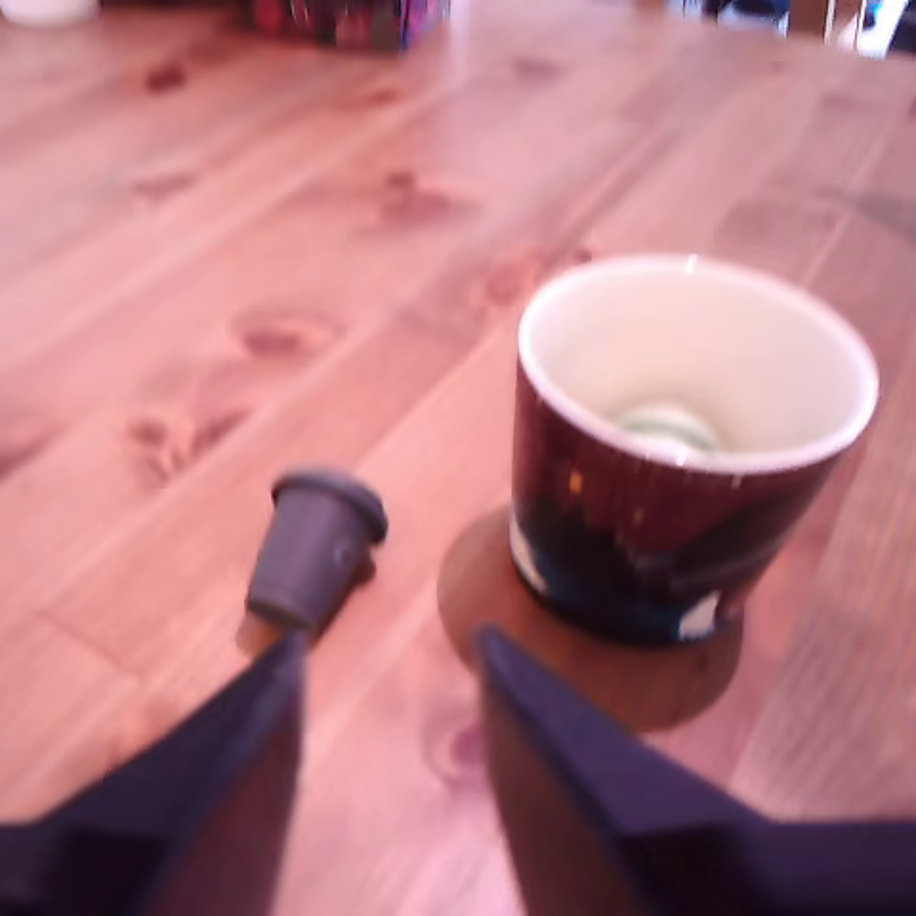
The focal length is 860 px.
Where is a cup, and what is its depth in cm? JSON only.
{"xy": [682, 460], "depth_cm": 18.2}
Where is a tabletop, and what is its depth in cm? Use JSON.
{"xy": [23, 380], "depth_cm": 32.6}
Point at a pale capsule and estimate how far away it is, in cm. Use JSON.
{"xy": [666, 424], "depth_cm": 24.9}
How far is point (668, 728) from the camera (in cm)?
22.2
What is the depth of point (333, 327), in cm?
35.1
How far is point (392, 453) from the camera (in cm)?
29.7
